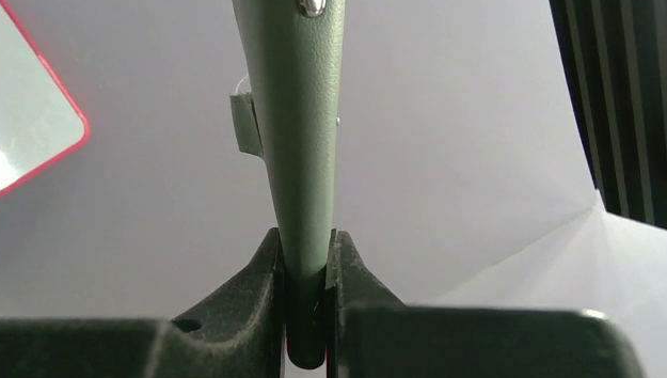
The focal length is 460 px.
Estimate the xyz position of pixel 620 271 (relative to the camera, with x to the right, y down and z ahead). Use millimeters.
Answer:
(452, 130, 723)

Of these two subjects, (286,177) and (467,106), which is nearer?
(286,177)

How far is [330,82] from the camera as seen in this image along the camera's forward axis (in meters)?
0.09

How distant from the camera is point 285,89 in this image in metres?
0.09

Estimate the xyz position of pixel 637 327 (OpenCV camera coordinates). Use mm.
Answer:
(416, 189, 627)

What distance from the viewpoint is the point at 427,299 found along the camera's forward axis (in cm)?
84.2

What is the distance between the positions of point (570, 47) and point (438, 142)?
78.42 inches

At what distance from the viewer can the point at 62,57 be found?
0.56m

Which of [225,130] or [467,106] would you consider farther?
[467,106]

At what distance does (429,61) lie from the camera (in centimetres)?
70.0

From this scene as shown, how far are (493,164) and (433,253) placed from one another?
185 millimetres

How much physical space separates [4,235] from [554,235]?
88.2cm

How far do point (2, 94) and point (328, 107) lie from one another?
0.55 metres

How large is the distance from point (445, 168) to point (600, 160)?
2.21 meters

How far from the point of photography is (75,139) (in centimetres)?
56.0

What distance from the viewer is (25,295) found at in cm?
63.7

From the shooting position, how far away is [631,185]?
2.47 metres

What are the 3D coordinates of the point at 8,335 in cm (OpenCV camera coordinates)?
(-2.3, 1.0, 3.2)

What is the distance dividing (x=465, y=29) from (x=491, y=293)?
439mm

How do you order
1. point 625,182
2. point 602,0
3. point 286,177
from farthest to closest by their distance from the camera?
1. point 625,182
2. point 602,0
3. point 286,177

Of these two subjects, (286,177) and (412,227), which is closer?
(286,177)

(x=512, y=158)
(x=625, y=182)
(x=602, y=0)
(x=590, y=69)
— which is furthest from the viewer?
(x=625, y=182)

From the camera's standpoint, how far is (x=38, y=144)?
0.53 metres
